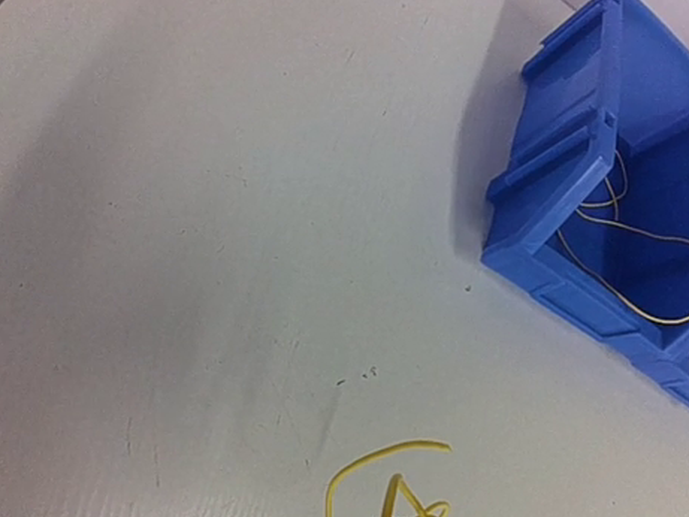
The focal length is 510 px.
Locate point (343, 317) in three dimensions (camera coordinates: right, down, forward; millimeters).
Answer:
(-1, 32, 272)

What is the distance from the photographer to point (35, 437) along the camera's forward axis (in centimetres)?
19.5

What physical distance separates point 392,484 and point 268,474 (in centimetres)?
6.6

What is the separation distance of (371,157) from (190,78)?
0.389 feet

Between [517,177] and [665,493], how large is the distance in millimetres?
302

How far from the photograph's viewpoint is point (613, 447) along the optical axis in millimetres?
327

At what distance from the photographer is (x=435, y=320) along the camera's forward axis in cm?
29.4

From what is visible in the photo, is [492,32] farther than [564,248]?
Yes

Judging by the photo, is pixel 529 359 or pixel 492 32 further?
pixel 492 32

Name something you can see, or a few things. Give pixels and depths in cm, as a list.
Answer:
- bin (632, 159): 40.9 cm

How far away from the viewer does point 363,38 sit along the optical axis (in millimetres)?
334

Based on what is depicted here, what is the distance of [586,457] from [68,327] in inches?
13.20

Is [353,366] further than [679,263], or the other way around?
[679,263]

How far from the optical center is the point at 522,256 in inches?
10.50

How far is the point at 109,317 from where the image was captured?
0.737 ft

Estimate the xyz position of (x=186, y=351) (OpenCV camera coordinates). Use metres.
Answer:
(-0.076, 0.044, 0.235)

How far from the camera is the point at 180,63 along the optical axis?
0.902 ft

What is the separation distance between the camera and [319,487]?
9.46 inches
